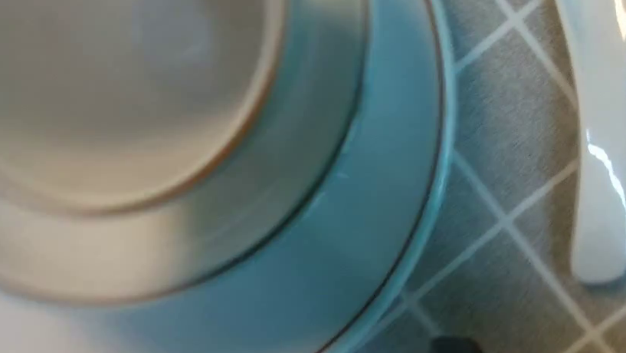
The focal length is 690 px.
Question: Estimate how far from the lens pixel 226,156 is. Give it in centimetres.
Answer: 20.3 centimetres from the camera.

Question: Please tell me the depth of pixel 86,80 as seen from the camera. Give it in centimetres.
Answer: 20.7 centimetres from the camera.

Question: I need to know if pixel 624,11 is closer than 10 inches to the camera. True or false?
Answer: true

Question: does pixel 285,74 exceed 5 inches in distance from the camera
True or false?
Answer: true

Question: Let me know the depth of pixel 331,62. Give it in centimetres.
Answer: Roughly 20.2 centimetres from the viewpoint.

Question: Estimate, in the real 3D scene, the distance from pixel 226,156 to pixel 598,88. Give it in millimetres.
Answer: Close to 116 millimetres.

